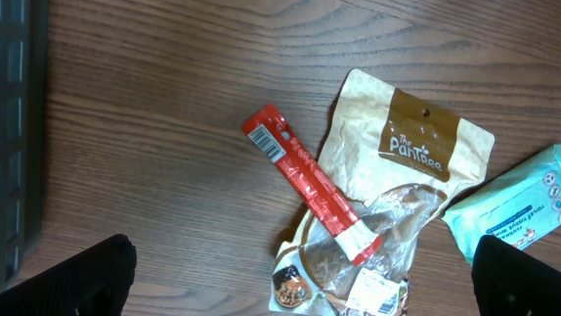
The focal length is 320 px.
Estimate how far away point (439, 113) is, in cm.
28.0
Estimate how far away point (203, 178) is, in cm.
27.4
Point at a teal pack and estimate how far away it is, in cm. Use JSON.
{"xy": [531, 199], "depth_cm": 29.5}
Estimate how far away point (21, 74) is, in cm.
20.4
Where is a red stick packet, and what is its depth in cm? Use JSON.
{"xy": [266, 128], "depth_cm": 26.4}
